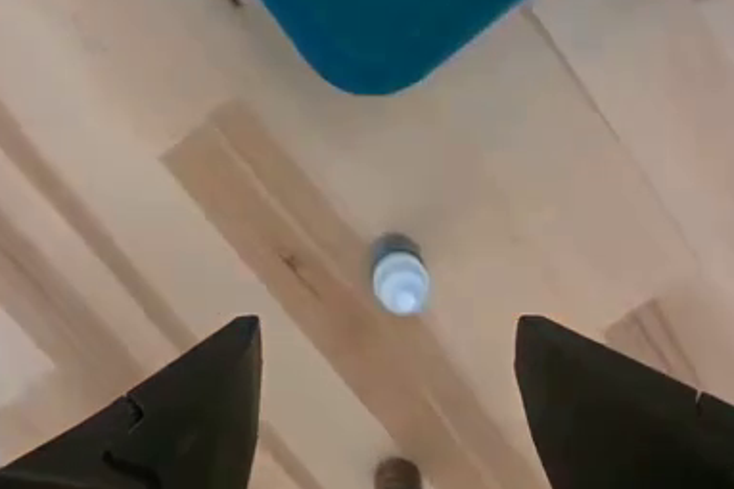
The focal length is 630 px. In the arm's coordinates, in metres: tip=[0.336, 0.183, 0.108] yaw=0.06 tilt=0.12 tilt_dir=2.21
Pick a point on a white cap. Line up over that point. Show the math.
White cap: pixel (401, 277)
Going straight down, the gripper lands at: (381, 196)
Offset right in the picture ≈ 0.006 m
Offset up in the picture ≈ -0.017 m
Picture right, in the arm's axes = (cos(yaw), sin(yaw)) = (cos(0.06), sin(0.06)) = (0.998, 0.060)
Picture up, in the arm's axes = (-sin(yaw), cos(yaw)) = (-0.060, 0.998)
Move = offset right × picture right + offset up × picture up = 0.006 × (0.998, 0.060) + (-0.017) × (-0.060, 0.998) = (0.007, -0.017) m
New position = tip + move = (0.336, 0.183) + (0.007, -0.017) = (0.343, 0.166) m
Distance to move = √(0.007² + (-0.017)²) = 0.018 m
Lined up to begin with (within 0.02 m)? 0.018 < 0.02, so yes
